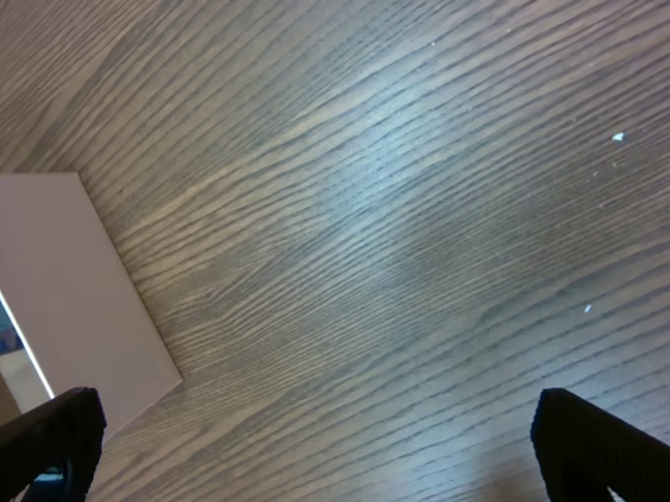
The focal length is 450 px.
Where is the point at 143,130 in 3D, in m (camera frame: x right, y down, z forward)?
(-0.140, -0.088, 0.323)

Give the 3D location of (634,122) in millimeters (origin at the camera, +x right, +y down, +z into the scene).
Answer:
(160, -69, 248)

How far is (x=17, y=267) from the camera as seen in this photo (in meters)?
0.265

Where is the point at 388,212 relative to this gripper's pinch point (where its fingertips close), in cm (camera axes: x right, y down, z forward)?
(3.9, -5.9, 19.4)

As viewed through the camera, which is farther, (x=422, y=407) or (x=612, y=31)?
(x=422, y=407)

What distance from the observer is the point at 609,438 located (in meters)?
0.072

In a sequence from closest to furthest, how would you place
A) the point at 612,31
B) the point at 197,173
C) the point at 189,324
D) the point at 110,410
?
1. the point at 612,31
2. the point at 110,410
3. the point at 197,173
4. the point at 189,324

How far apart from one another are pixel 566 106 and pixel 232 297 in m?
0.243

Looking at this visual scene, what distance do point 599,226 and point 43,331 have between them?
1.079ft

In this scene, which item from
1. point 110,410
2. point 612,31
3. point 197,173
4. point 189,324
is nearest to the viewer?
point 612,31

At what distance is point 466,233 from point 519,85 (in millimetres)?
88

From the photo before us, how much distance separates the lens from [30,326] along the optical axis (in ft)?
0.835

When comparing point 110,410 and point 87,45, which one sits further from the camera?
point 87,45

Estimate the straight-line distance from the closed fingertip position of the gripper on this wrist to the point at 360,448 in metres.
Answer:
0.252

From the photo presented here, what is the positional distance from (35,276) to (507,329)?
0.295 m

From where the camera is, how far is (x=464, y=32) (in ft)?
0.855

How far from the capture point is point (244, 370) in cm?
33.6

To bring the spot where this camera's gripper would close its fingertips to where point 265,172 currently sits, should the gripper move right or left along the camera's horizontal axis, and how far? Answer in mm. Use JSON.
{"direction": "left", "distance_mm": 42}

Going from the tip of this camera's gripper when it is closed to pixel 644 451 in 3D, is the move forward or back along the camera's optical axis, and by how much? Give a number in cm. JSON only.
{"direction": "back", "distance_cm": 2.8}

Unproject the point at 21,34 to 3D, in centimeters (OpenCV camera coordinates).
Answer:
(-24.3, -16.9, 33.5)

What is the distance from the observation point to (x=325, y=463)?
33.1 centimetres

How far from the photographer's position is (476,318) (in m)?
0.286

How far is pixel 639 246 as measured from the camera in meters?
0.258

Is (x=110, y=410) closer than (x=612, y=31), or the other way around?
(x=612, y=31)

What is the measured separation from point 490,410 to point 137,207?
28.6cm

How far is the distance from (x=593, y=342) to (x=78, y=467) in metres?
0.275

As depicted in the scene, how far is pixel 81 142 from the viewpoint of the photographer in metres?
0.338
